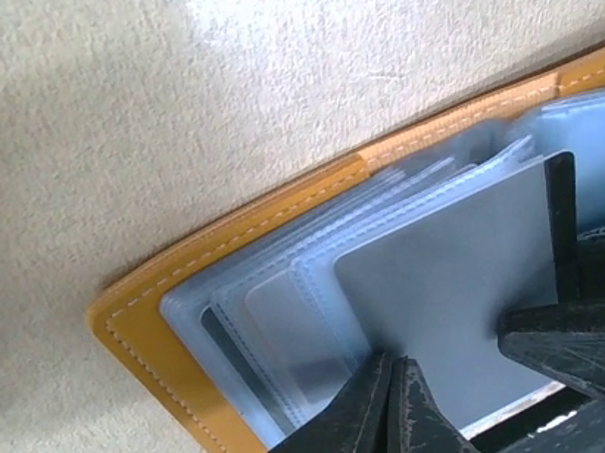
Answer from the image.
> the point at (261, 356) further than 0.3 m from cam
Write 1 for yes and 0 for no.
0
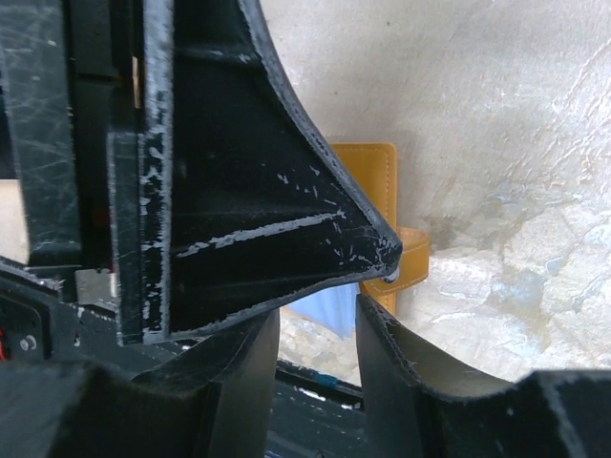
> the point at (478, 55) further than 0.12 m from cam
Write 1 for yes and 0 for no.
1
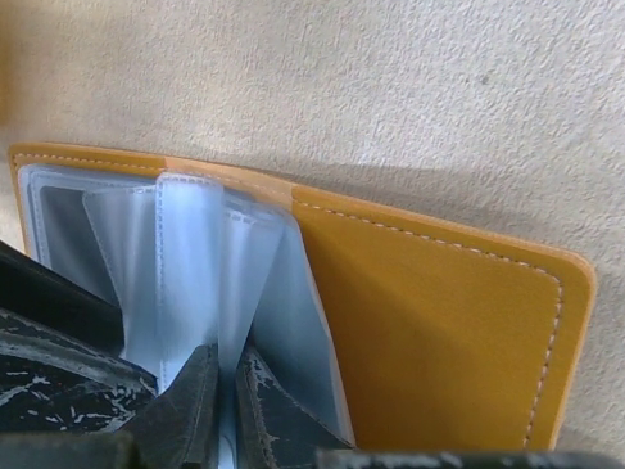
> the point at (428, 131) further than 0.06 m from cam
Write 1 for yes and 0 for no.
1
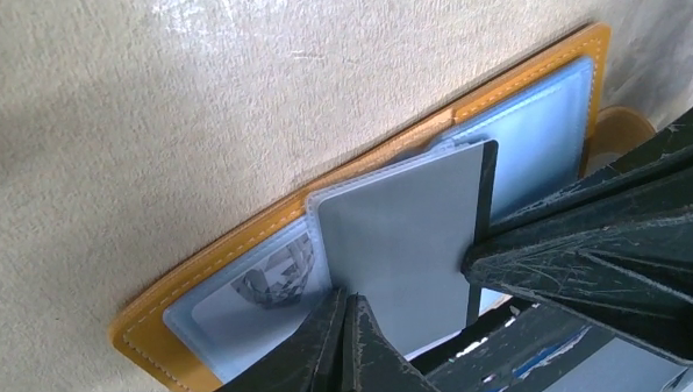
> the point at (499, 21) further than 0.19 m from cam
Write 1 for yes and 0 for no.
0
